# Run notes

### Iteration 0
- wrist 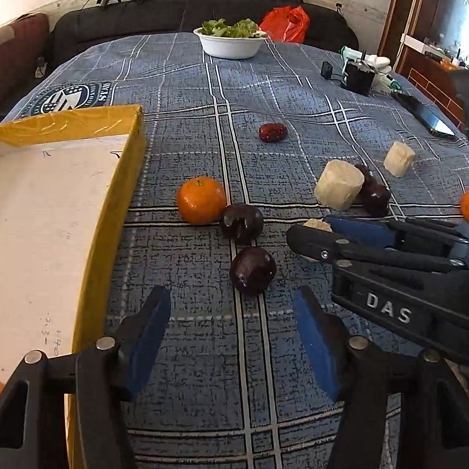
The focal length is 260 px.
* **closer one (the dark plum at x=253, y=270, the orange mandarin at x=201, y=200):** the dark plum

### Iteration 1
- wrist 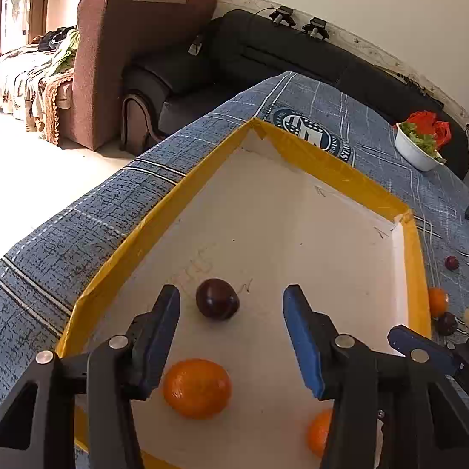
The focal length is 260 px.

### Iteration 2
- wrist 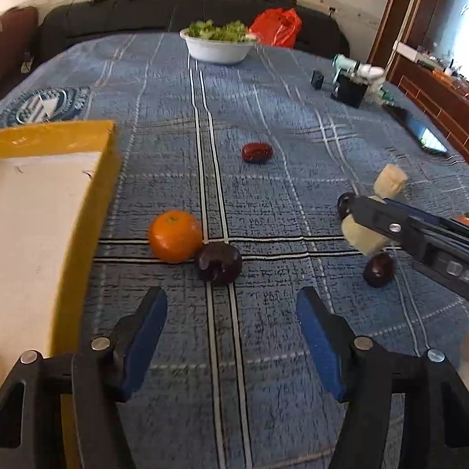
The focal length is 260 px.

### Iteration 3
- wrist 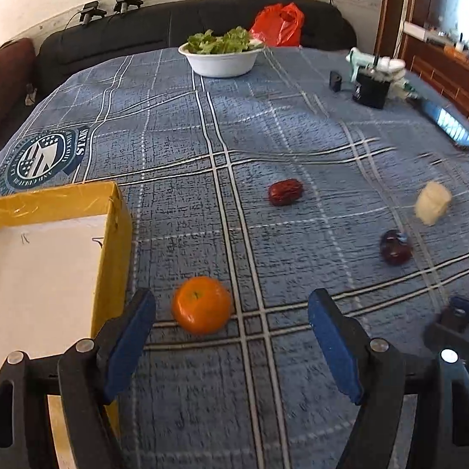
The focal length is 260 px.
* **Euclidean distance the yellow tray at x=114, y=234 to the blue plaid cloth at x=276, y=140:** 7.8 inches
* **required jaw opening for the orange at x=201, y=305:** 1.4 inches
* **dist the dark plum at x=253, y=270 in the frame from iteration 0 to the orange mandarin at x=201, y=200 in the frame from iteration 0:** 2.3 inches
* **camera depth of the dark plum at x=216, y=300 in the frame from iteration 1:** 6.0 inches
